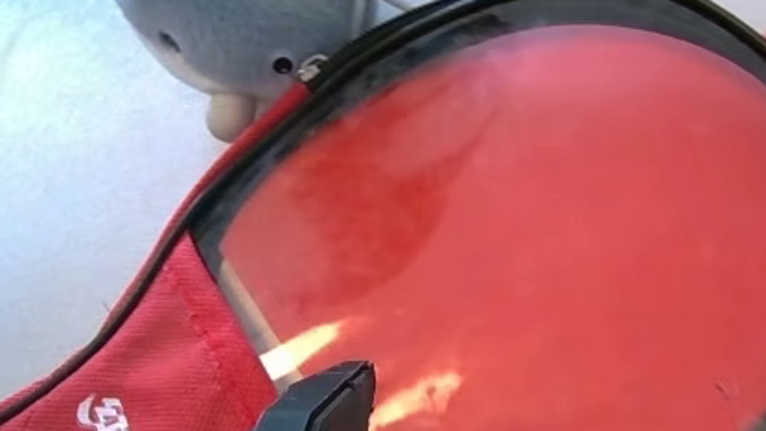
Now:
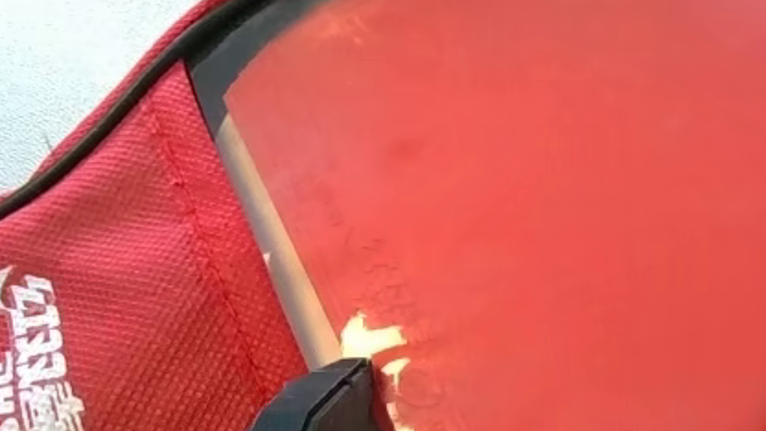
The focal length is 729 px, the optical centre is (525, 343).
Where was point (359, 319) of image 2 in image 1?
hidden
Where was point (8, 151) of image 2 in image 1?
[84, 328]
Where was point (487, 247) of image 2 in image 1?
[418, 330]
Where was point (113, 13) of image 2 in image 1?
[144, 214]
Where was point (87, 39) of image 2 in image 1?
[128, 236]
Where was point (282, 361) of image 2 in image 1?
hidden
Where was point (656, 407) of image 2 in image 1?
[551, 420]
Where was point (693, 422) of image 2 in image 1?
[578, 425]
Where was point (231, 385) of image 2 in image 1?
out of view
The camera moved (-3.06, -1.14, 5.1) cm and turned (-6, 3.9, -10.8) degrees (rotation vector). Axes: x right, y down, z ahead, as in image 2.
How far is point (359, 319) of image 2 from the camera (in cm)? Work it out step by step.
Match in image 1: hidden, so can't triangulate
Depth by eye ≈ 13.3 cm
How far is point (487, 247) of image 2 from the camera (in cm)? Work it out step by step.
Match in image 1: (418, 330)
Lens distortion: small
Without the rotation = (418, 330) rotated by (6, -3.9, 10.8) degrees = (378, 228)
Disparity in x = 378 - 487 = -109 px
Pixels from centre = 378 - 525 = -147 px
Depth = (focal length · move right - pixels from centre · move ahead) / disparity = (729 · (-3.06) - (-147) · 5.1) / (-109) = (-2230.74 - (-749.7)) / (-109) = -1481.04 / (-109) = 13.6 cm
